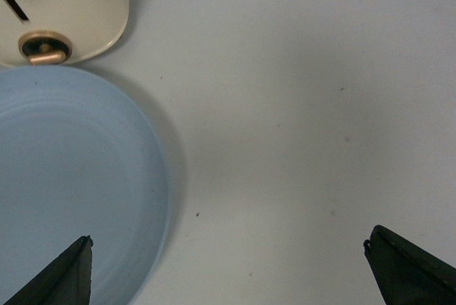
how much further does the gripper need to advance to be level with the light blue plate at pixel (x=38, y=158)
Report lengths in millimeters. 172 mm.
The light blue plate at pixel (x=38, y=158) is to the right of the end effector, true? no
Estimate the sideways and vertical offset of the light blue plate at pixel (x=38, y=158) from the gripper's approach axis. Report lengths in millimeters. 135 mm to the left, 70 mm down.
